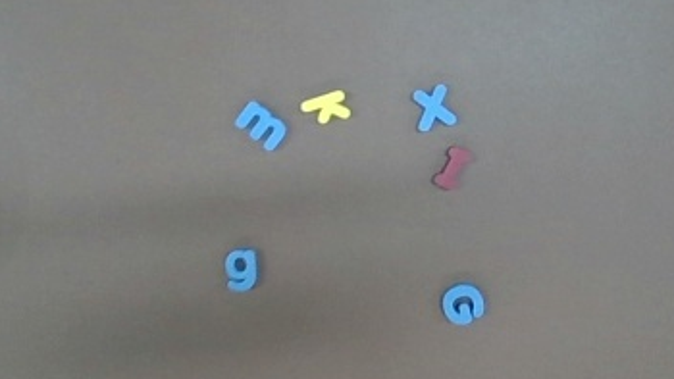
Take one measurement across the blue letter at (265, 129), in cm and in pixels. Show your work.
Actual size: about 4.0 cm
Endpoints: (242, 110), (282, 142)
Apparent size = sqrt((282 - 242)^2 + (142 - 110)^2) = 51 px
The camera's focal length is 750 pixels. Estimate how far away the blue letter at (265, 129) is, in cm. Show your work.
Distance from the camera = focal length * actual size / apparent size = 750 * 4.0 / 51 = 58.8 cm
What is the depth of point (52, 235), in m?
0.599
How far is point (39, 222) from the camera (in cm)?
59.8
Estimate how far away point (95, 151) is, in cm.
58.6
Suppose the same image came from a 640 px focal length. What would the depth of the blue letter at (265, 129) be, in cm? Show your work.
Distance from the camera = focal length * actual size / apparent size = 640 * 4.0 / 51 = 50.2 cm
